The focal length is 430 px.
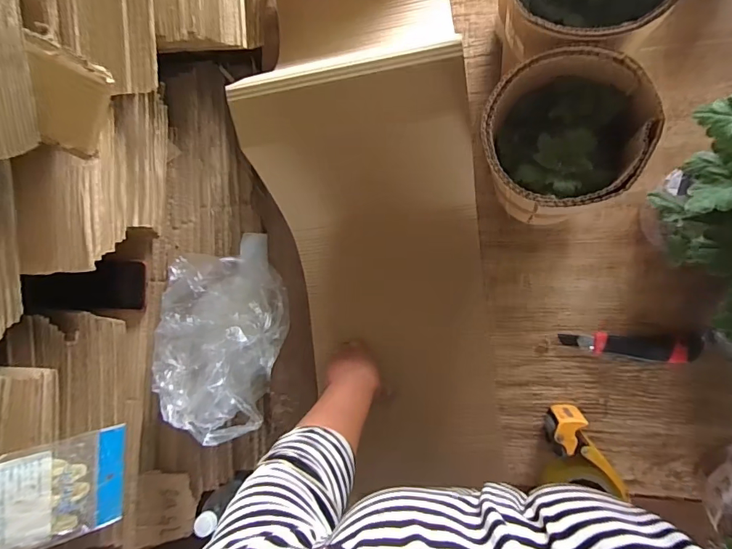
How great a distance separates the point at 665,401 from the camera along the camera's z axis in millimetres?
602

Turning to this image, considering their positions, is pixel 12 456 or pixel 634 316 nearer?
pixel 12 456

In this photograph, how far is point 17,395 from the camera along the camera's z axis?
55.4 centimetres

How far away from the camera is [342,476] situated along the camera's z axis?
45.3 cm

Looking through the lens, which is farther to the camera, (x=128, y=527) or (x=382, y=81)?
(x=128, y=527)

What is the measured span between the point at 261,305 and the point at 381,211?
0.249m

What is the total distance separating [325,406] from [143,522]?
16.34 inches

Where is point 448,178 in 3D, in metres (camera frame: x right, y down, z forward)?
(0.120, -0.138, 0.595)

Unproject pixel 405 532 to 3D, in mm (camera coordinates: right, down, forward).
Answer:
(26, 162, 283)

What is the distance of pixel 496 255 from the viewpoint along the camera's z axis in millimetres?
649

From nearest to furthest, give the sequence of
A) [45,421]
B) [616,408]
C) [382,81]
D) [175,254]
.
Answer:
[382,81] → [45,421] → [616,408] → [175,254]

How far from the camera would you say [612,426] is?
0.643 meters

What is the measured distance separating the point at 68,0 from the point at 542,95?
0.534m

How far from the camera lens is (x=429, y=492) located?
0.339 m

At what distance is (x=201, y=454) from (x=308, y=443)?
1.297ft

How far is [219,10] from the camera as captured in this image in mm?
600

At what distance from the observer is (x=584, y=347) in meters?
0.631

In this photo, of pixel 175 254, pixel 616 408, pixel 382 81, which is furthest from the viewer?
pixel 175 254

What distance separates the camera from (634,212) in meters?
0.600

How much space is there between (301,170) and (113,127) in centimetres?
24.8

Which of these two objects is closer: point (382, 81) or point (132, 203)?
point (382, 81)

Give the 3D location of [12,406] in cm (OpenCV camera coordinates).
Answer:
(-42.9, 15.8, 55.1)

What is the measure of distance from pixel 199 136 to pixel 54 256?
0.288 m
